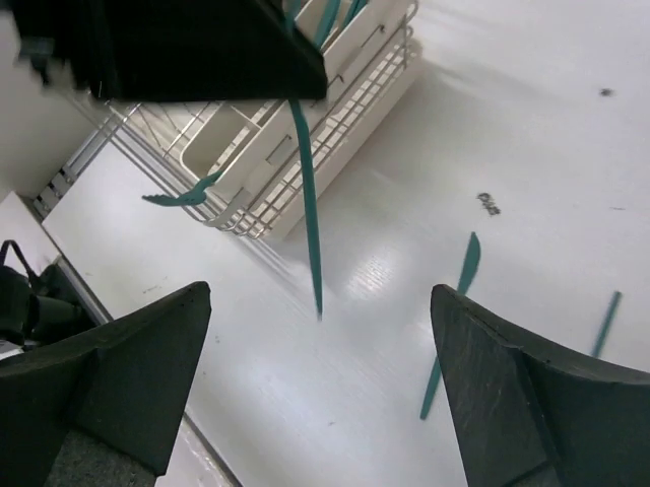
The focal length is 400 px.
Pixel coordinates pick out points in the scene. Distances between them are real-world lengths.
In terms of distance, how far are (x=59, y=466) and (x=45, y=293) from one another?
0.607 meters

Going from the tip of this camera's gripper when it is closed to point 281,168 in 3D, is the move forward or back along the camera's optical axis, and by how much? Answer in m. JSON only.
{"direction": "forward", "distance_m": 0.229}

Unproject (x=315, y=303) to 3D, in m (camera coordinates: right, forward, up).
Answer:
(-0.021, 0.441, -0.070)

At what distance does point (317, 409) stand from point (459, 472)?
143mm

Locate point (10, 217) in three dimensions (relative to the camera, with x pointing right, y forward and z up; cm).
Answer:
(-53.3, 65.0, 3.8)

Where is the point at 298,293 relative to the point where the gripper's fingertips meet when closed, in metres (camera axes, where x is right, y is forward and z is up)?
(-0.035, 0.302, -0.041)

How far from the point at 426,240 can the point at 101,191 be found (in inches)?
19.65

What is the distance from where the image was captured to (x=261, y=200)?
0.387 meters

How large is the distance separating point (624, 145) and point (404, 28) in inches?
9.64

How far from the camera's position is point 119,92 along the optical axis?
0.448 ft

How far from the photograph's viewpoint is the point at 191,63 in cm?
14.2

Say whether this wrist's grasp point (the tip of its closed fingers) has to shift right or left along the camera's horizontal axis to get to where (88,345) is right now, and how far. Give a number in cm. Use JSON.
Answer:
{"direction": "left", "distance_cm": 4.7}

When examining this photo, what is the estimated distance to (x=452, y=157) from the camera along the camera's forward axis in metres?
0.442

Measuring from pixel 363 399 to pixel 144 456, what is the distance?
0.320m

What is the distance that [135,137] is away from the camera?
1.962 feet

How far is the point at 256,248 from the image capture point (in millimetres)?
487

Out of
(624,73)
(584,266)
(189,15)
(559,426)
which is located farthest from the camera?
(624,73)

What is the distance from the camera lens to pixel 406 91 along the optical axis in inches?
19.20

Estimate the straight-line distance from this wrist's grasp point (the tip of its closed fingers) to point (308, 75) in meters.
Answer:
0.085

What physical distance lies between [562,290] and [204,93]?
0.355 metres

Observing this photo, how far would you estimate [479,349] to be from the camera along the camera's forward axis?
9.8 centimetres

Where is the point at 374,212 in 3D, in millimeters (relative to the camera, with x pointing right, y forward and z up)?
(45, 452, 32)

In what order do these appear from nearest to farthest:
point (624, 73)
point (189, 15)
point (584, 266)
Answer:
point (189, 15) → point (584, 266) → point (624, 73)

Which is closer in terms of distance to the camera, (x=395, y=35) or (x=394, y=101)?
(x=395, y=35)

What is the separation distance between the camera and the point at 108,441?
0.274 ft

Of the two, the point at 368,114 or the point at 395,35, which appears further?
the point at 368,114

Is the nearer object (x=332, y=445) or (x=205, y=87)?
(x=205, y=87)
